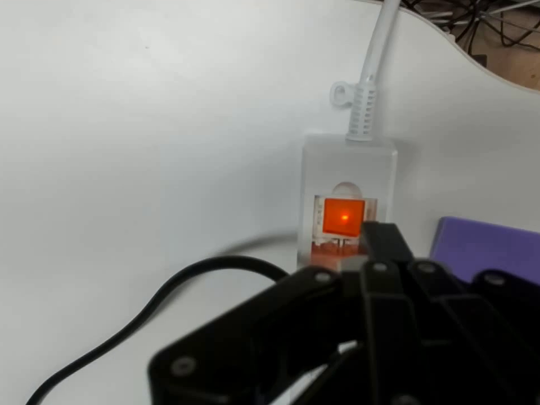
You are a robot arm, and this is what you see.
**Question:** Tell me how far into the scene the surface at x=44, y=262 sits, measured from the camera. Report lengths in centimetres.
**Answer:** 29.0 cm.

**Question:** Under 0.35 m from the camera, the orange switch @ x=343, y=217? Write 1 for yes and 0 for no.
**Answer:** 1

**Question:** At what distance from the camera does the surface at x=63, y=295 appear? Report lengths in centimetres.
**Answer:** 29.6 cm.

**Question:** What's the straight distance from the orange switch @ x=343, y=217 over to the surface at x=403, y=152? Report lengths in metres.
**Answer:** 0.059 m.

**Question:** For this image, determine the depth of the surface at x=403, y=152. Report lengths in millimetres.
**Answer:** 240 mm.

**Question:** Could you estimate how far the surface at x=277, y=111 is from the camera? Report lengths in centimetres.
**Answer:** 24.1 cm.

